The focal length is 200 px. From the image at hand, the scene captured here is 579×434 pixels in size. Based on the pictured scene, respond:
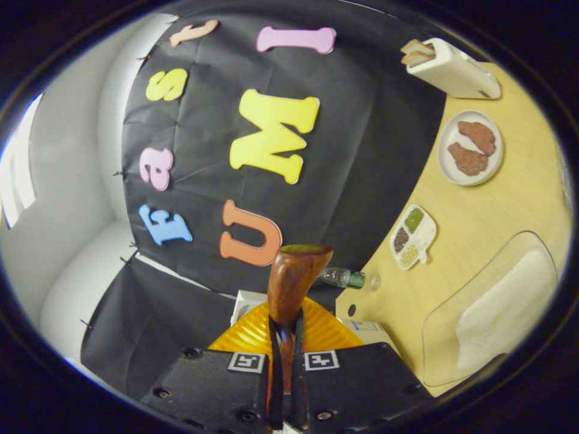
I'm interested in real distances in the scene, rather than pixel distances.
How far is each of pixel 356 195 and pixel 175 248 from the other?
3.319 feet

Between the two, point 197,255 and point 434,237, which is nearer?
point 434,237

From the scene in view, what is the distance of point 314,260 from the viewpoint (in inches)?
3.65

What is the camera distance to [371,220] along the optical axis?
701 mm

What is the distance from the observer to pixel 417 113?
46.7cm

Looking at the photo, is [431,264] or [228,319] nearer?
[431,264]

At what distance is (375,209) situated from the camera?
0.681m

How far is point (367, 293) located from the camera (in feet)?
1.988

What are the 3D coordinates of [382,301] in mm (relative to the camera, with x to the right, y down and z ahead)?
(288, 287, 488)

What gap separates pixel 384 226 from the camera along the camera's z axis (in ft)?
2.299

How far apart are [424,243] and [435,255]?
0.183ft

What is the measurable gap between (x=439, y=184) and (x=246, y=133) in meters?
0.667

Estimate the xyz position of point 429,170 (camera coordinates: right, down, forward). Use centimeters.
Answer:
(41.7, -15.7, 44.6)

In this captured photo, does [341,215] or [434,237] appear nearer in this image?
[434,237]

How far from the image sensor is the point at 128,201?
91.7cm

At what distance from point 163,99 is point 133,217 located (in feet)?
2.828

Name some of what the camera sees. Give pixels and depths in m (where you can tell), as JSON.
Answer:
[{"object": "bottle", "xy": [345, 278]}, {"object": "toaster", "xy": [450, 66]}, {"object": "clear rice container", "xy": [496, 307]}, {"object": "spoon", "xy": [294, 280], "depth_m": 0.095}]

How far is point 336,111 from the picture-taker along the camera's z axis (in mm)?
544
